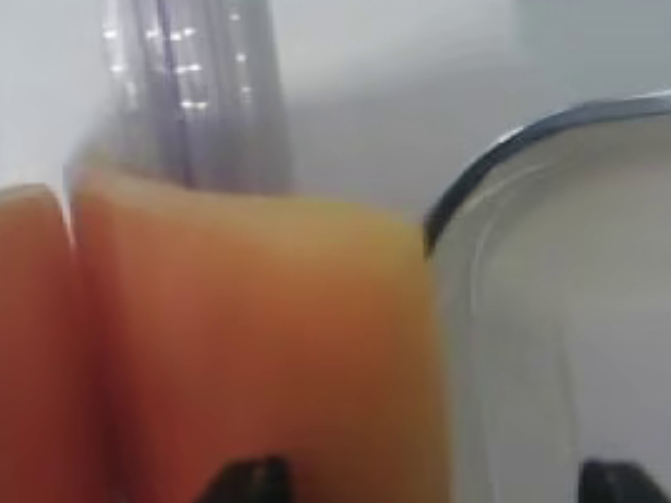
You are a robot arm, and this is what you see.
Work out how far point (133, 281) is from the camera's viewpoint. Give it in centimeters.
~14 cm
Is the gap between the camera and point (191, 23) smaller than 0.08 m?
No
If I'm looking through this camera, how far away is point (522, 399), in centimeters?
~18 cm
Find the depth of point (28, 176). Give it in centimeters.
~18 cm
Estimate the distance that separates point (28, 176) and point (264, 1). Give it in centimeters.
~4 cm
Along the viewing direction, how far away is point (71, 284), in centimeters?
~15 cm
